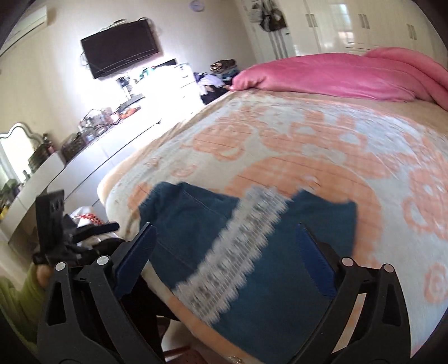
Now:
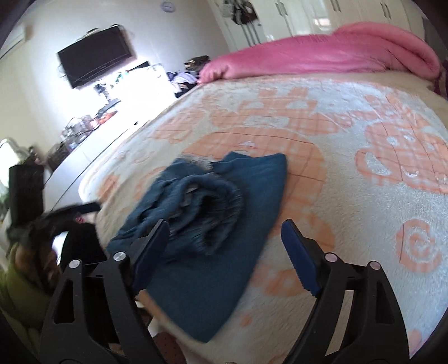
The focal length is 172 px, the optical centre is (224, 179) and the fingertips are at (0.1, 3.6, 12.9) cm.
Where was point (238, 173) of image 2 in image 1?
[315, 218]
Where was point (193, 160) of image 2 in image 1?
[267, 196]
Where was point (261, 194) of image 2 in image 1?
[336, 239]
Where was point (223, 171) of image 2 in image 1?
[299, 213]
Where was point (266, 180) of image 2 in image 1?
[341, 226]
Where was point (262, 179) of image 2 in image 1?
[337, 225]
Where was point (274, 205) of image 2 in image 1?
[347, 251]
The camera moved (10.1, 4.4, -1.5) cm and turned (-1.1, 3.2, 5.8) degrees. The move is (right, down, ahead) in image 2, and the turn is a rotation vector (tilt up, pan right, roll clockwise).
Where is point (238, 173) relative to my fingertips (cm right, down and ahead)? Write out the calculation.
Same point in image 1: (315, 218)
Lens distortion: too large to triangulate
Depth ≈ 23.4 cm
Right of the camera = (x - centre x) * depth / focal length = (238 - 224) * 23.4 / 172 = 1.9 cm
Down from the camera = (y - centre y) * depth / focal length = (173 - 179) * 23.4 / 172 = -0.8 cm
From the fingertips = (right, down, depth) - fingertips = (1.9, -0.8, 23.4) - (0.1, 3.6, 12.9) = (1.8, -4.4, 10.5) cm
Between the fingers? no
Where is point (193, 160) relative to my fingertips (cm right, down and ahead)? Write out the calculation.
Same point in image 1: (267, 196)
Lens distortion: small
With the camera's turn undone = (267, 196) rotated by (1.1, -3.2, -5.8) degrees = (258, 189)
Disparity in x = 258 - 193 = 65 px
Pixels from centre = 258 - 224 = 34 px
Depth = (focal length * move right - pixels from centre * move ahead) / disparity = (172 * 10.1 - 34 * (-1.5)) / 65 = (1737.2 - (-51)) / 65 = 1788.2 / 65 = 27.5 cm
Right of the camera = (x - centre x) * depth / focal length = (193 - 224) * 27.5 / 172 = -5.0 cm
Down from the camera = (y - centre y) * depth / focal length = (160 - 179) * 27.5 / 172 = -3.0 cm
From the fingertips = (right, down, depth) - fingertips = (-5.0, -3.0, 27.5) - (0.1, 3.6, 12.9) = (-5.1, -6.6, 14.6) cm
Between the fingers? no
